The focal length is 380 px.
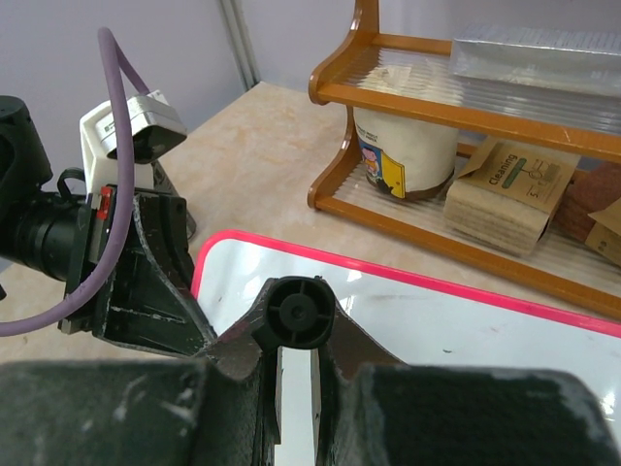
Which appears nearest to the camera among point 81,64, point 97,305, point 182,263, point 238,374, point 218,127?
point 238,374

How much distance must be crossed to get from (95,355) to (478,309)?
41.2 centimetres

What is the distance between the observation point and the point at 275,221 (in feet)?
1.70

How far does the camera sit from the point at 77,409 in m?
0.03

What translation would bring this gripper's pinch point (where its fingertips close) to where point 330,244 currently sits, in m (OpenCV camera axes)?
(0.029, -0.010, 0.327)

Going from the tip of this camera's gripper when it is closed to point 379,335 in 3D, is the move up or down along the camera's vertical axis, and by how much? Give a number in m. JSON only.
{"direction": "down", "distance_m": 0.038}

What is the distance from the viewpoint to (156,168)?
44.1cm

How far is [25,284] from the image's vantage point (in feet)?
1.69

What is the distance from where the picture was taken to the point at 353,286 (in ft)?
0.76

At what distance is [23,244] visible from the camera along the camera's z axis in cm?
25.4

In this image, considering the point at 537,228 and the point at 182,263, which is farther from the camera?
the point at 537,228

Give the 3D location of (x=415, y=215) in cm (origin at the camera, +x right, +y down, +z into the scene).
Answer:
(13.0, -2.6, 47.1)

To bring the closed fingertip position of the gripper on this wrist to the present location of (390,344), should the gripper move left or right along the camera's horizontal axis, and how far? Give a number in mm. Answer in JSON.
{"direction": "right", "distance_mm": 50}

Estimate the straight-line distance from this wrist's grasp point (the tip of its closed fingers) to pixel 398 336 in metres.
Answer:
0.10

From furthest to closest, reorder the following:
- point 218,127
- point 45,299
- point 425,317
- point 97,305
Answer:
point 218,127 > point 45,299 > point 97,305 > point 425,317

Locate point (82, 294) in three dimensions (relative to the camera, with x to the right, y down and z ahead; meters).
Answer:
(-0.108, 0.028, 0.179)

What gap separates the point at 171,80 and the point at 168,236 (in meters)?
0.53

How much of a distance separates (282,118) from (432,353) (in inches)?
21.89

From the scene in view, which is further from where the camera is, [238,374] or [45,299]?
[45,299]

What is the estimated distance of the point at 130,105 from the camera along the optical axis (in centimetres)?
22.9

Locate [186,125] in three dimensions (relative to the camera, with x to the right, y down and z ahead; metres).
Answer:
(-0.243, -0.217, 0.743)

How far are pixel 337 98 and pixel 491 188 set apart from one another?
0.19 metres

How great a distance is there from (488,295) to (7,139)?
11.68 inches

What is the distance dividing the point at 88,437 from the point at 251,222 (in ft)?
1.63

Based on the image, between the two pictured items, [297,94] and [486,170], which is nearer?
[486,170]

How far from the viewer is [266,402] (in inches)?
3.09

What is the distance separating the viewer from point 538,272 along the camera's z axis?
386 millimetres
